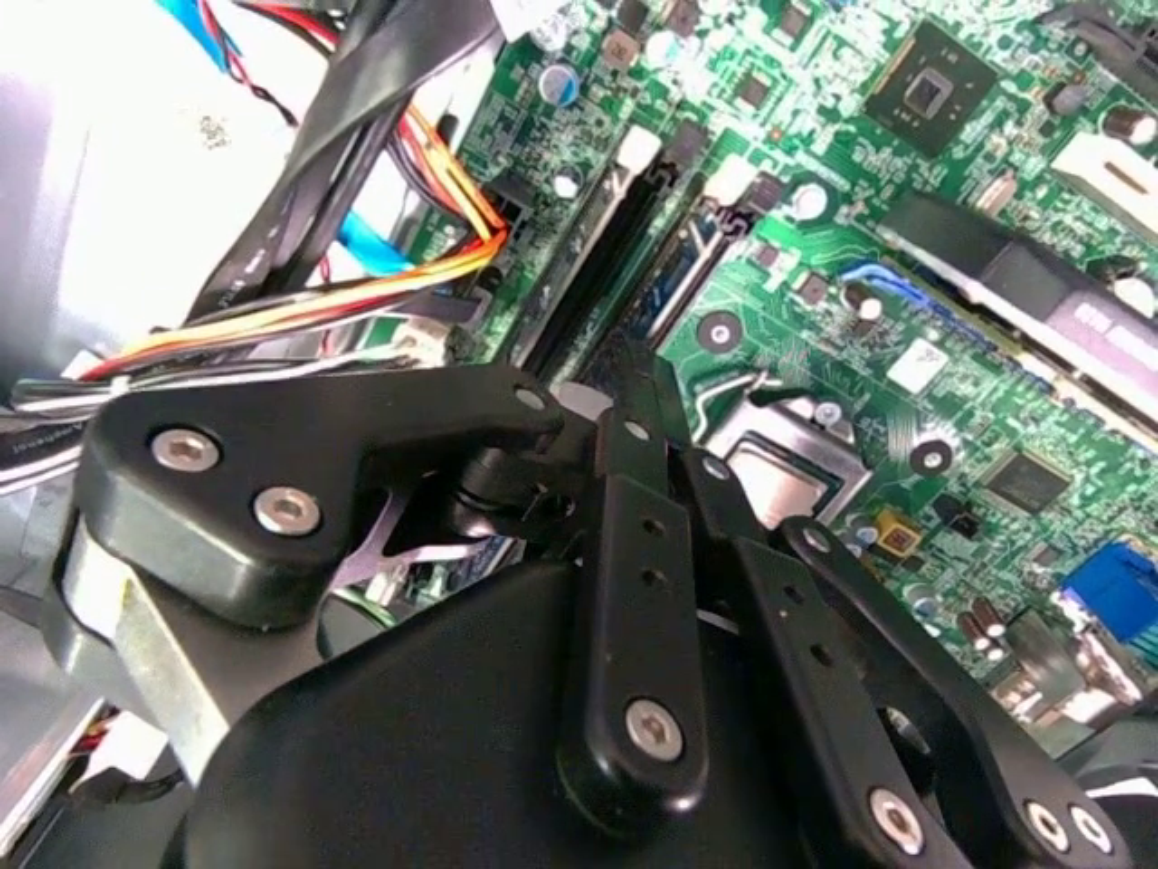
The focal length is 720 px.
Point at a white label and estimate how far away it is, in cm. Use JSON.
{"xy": [923, 361], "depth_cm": 19.2}
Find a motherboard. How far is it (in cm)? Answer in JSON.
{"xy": [914, 420], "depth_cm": 20.1}
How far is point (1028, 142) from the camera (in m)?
0.16
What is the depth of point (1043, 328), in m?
0.11
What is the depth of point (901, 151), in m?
0.17
